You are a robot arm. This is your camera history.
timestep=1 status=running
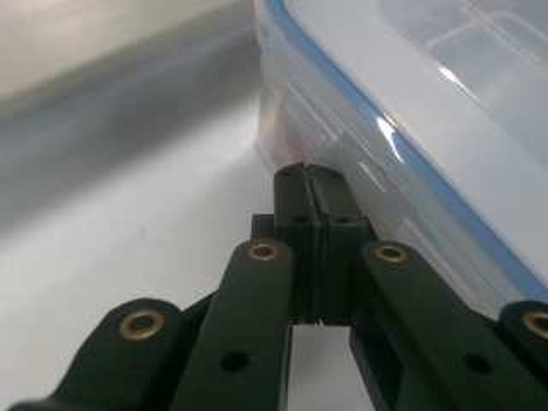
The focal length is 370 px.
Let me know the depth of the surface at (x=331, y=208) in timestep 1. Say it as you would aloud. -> nine centimetres
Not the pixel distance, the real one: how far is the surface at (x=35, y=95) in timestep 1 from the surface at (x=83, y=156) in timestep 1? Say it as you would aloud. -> three centimetres
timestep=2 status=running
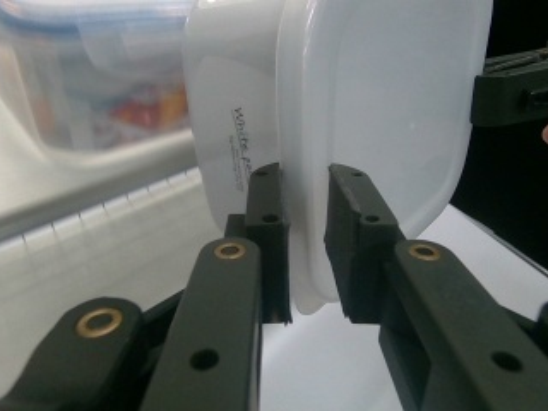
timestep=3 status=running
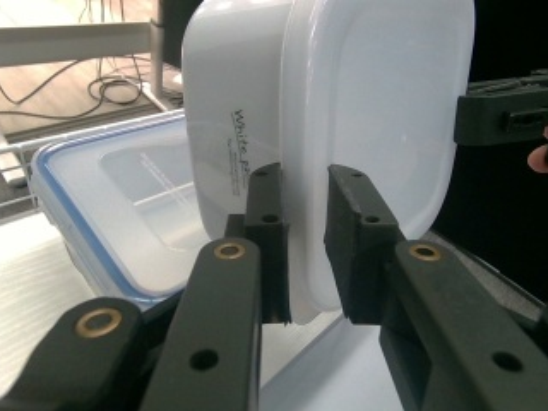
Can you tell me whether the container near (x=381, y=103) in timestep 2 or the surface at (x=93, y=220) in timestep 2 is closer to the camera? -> the container near (x=381, y=103) in timestep 2
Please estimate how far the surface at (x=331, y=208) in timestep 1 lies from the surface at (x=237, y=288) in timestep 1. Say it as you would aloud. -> four centimetres
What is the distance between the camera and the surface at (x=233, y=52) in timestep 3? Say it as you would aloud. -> fourteen centimetres
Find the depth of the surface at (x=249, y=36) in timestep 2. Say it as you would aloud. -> twelve centimetres
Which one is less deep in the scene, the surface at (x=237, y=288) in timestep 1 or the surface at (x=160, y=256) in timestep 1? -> the surface at (x=237, y=288) in timestep 1
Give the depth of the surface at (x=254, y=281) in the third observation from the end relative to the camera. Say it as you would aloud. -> seven centimetres
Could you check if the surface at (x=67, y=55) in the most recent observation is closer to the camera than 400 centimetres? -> yes
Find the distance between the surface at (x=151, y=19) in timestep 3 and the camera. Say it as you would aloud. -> one hundred sixty-eight centimetres
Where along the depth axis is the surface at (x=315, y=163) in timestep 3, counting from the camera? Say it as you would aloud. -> twelve centimetres
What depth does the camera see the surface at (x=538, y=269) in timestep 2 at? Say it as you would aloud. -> fifty-one centimetres
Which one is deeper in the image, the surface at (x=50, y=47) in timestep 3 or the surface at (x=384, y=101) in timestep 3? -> the surface at (x=50, y=47) in timestep 3
